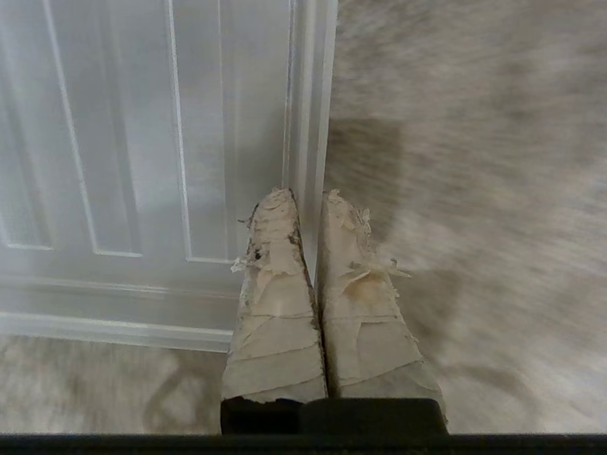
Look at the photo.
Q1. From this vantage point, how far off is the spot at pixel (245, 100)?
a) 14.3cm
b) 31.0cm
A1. a)

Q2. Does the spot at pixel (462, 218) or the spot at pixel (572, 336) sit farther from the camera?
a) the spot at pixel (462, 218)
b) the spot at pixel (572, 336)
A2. b)

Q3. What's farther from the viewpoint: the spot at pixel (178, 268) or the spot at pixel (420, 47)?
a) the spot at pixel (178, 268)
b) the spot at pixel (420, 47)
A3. a)

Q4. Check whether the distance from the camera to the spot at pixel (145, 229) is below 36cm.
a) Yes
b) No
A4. a)

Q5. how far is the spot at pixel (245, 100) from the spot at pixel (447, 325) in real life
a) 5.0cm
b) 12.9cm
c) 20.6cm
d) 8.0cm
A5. b)

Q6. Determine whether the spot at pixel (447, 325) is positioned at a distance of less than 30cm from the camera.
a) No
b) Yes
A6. b)

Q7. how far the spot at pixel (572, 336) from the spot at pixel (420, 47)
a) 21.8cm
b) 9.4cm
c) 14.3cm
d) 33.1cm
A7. c)

